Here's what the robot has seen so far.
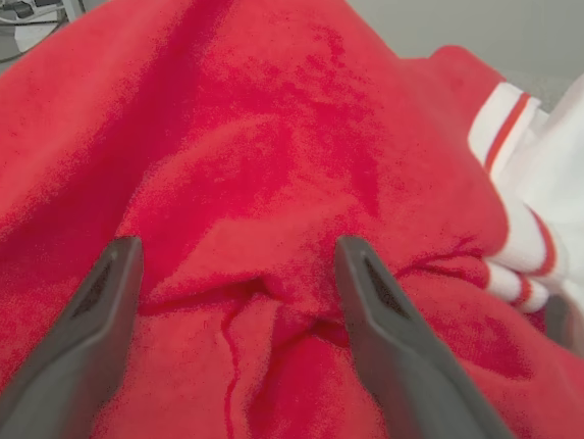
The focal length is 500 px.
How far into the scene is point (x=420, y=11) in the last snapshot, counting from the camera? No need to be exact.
Point (x=420, y=11) in the last snapshot sits 542 millimeters from the camera.
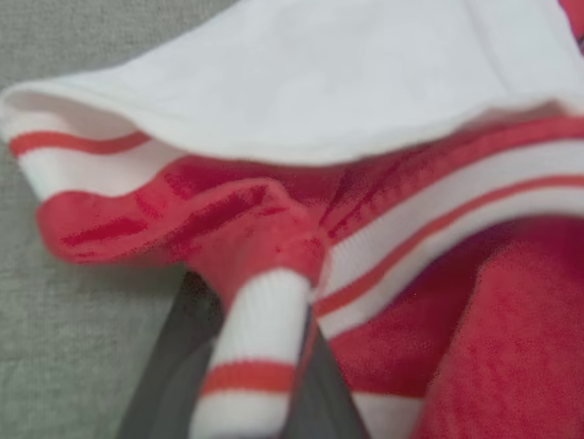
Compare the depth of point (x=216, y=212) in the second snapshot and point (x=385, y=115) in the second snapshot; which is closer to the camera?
Of the two, point (x=216, y=212) in the second snapshot and point (x=385, y=115) in the second snapshot, the one nearest the camera is point (x=216, y=212) in the second snapshot.
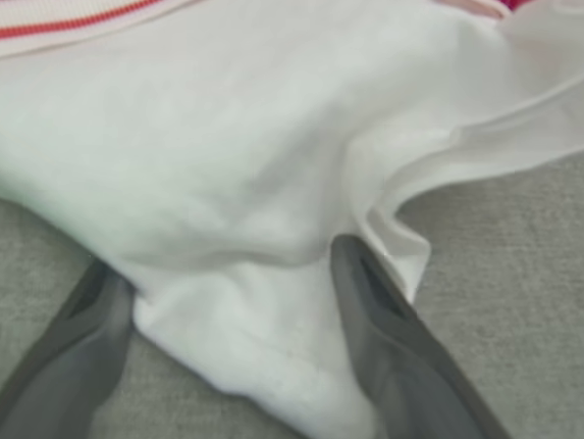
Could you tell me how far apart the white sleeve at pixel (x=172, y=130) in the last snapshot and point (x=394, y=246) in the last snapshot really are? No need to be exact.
The actual distance between the white sleeve at pixel (x=172, y=130) in the last snapshot and point (x=394, y=246) in the last snapshot is close to 49 millimeters.
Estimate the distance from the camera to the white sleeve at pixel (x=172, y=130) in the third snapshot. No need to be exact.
The distance from the camera to the white sleeve at pixel (x=172, y=130) in the third snapshot is 86 millimeters.
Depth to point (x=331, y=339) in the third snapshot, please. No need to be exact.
The depth of point (x=331, y=339) in the third snapshot is 94 millimeters.
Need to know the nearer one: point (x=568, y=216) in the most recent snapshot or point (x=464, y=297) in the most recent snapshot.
Comparing point (x=568, y=216) in the most recent snapshot and point (x=464, y=297) in the most recent snapshot, the smaller distance from the camera belongs to point (x=464, y=297) in the most recent snapshot.
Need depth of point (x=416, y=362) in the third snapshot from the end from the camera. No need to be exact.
The photo places point (x=416, y=362) in the third snapshot from the end at a depth of 74 millimeters.
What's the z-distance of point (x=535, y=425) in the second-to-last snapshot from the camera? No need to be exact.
The distance from the camera to point (x=535, y=425) in the second-to-last snapshot is 72 millimeters.
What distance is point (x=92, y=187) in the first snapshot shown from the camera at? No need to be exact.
Seen from the camera, point (x=92, y=187) in the first snapshot shown lies at a depth of 106 millimeters.
